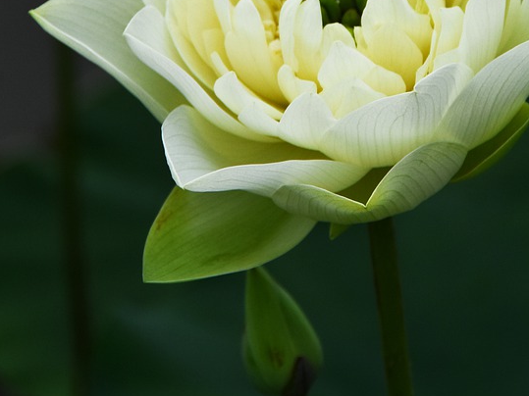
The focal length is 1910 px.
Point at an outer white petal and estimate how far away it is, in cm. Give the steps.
Location: (241, 159)
Endpoints: (163, 144), (359, 176)
Size in the image = √((359 - 163)² + (176 - 144)²) = 199 px
Actual size ≈ 5.4 cm
Distance from the camera = focal length · actual size / size in the image = 1910 · 5.4 / 199 = 51.8 cm
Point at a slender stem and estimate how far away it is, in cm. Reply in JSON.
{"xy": [63, 59], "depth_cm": 83.5}
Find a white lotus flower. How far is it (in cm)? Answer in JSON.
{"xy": [334, 18], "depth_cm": 54.0}
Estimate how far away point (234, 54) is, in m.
0.53
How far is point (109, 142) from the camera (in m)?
0.94
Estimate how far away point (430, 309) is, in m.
0.77
